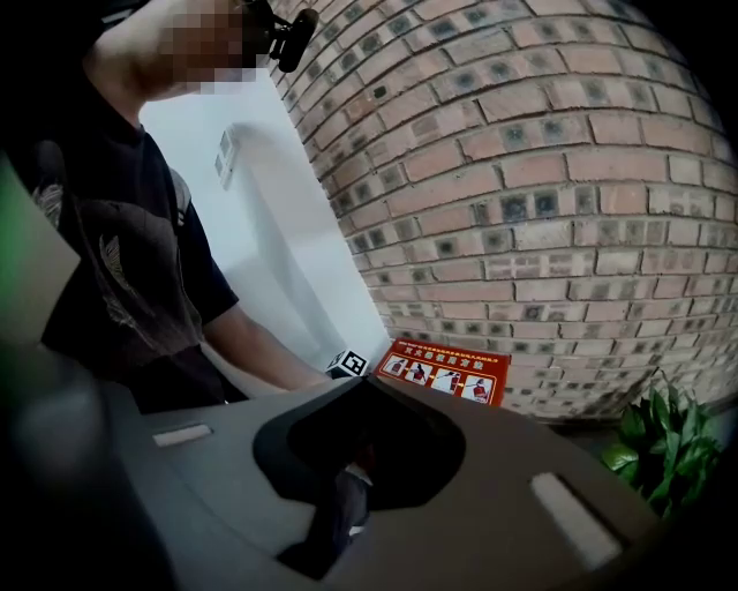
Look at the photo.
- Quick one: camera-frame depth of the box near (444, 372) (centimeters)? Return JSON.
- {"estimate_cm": 42.8}
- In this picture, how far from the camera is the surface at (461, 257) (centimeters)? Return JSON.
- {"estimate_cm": 36.1}
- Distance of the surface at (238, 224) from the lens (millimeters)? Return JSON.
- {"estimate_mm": 443}
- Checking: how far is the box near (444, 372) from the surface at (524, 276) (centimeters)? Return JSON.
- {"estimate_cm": 31.0}
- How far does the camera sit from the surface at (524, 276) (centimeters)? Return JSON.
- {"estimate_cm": 29.5}
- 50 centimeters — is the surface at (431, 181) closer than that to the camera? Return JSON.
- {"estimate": true}
